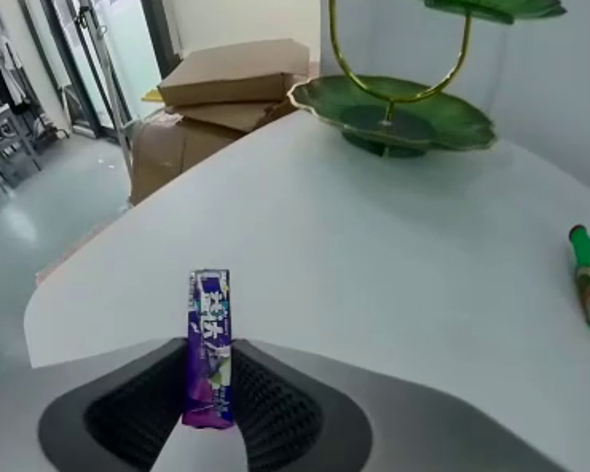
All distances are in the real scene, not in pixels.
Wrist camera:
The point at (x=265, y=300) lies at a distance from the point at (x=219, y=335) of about 5.9 cm.
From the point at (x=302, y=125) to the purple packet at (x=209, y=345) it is 31.6 cm.
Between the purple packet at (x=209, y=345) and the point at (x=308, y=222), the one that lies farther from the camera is the point at (x=308, y=222).
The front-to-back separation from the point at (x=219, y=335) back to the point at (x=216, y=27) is 72.1 cm.
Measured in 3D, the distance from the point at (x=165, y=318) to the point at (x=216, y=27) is 121.5 cm.
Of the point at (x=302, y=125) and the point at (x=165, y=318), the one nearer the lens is the point at (x=165, y=318).
